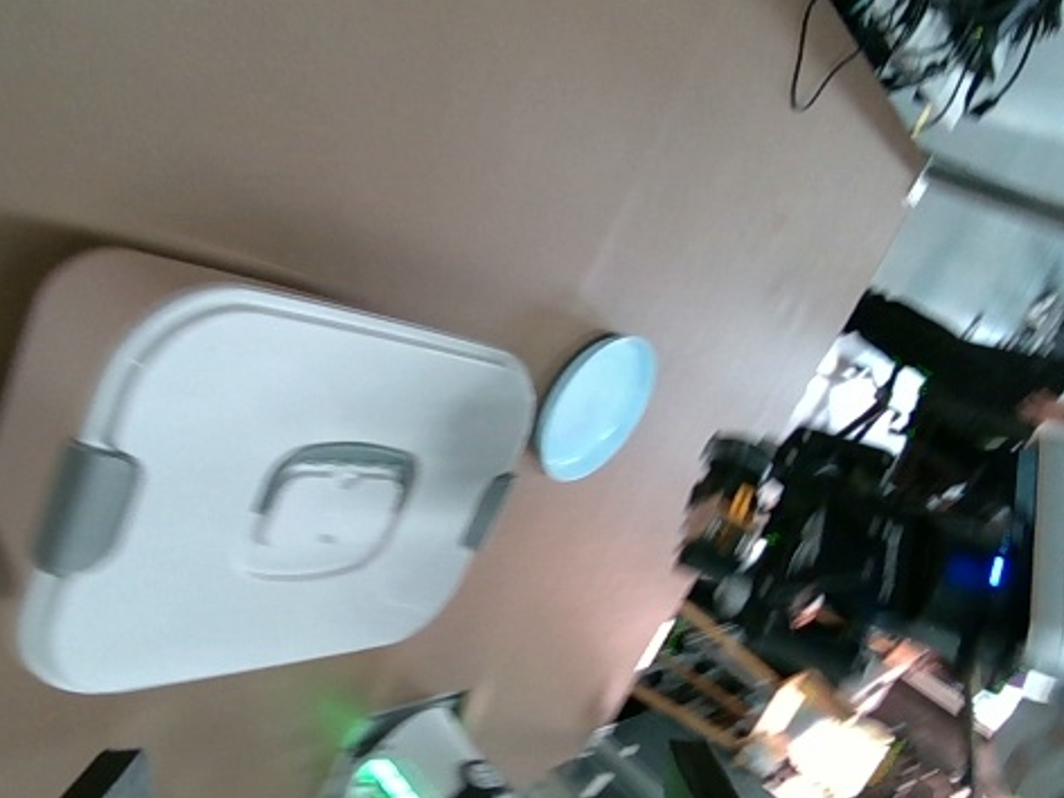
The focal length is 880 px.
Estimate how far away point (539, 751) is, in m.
1.490
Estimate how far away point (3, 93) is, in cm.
44.1
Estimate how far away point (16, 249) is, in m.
0.484
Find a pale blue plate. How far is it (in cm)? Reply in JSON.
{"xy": [598, 400], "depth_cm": 100.4}
